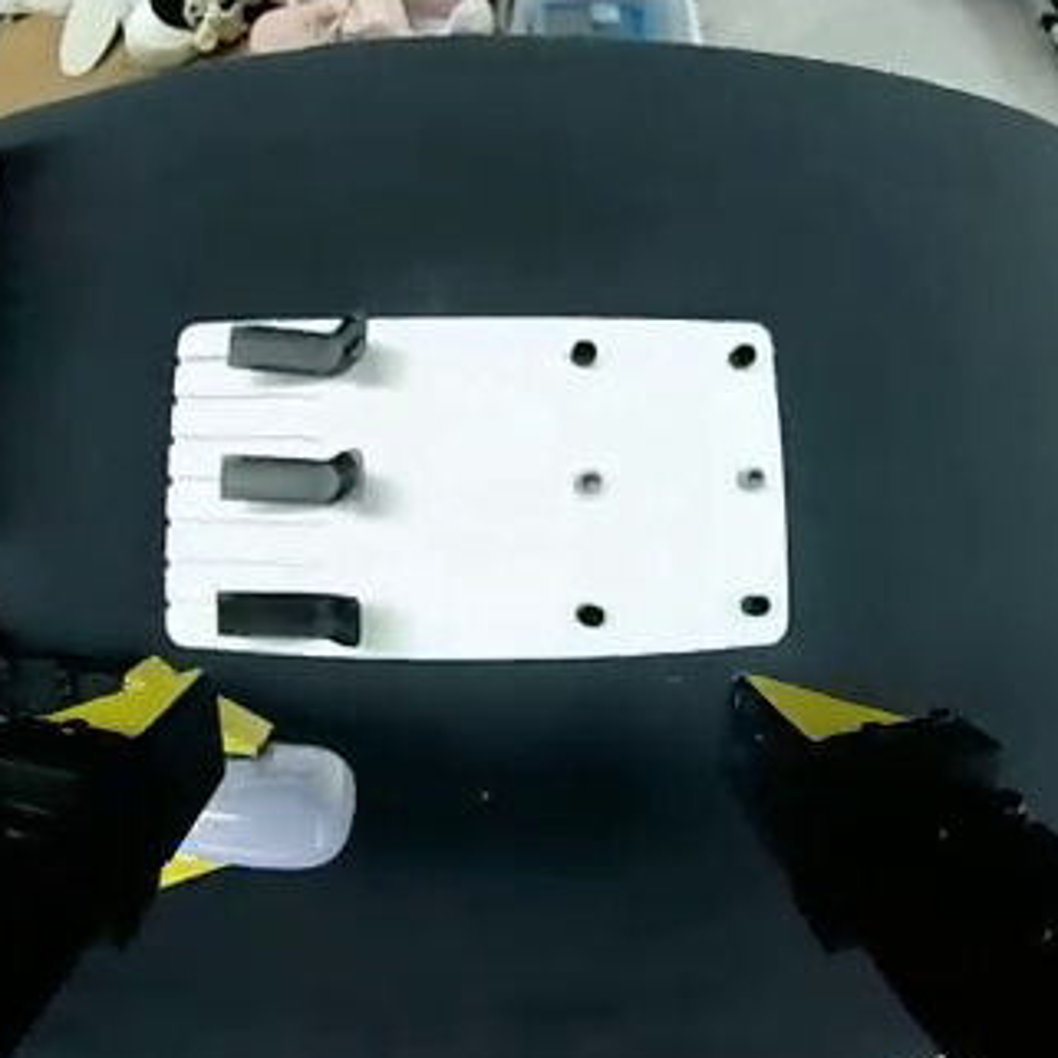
width across the board (inches):
6
shallower of the board and the case:
case
